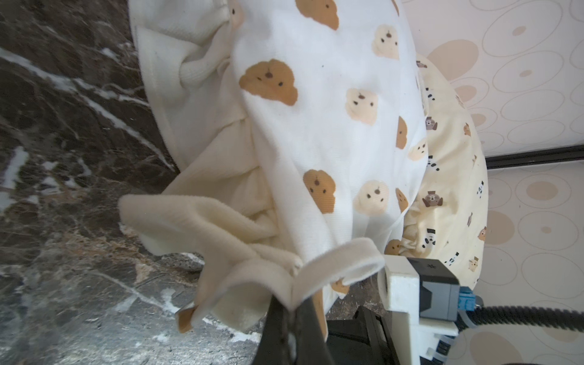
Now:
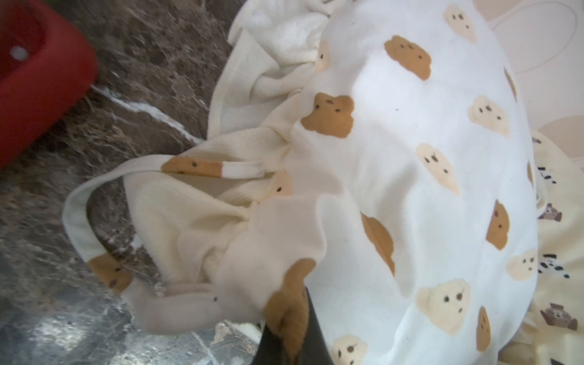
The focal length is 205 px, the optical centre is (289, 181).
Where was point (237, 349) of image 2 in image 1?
[168, 282]
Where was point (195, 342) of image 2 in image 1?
[118, 285]
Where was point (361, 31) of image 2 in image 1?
out of view
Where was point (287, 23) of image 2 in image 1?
out of view
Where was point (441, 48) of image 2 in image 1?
out of view
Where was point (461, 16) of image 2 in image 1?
out of view
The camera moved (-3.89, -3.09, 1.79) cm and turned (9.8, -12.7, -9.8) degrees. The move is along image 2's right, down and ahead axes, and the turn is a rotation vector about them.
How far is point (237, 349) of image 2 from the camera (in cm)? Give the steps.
Match in image 1: (168, 282)
Lens distortion: small, but non-square pixels can throw off triangulation
Depth by eye ≈ 16.8 cm
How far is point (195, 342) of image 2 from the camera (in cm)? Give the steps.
Match in image 1: (118, 285)
Lens distortion: small, but non-square pixels can throw off triangulation
Depth by eye ≈ 15.5 cm
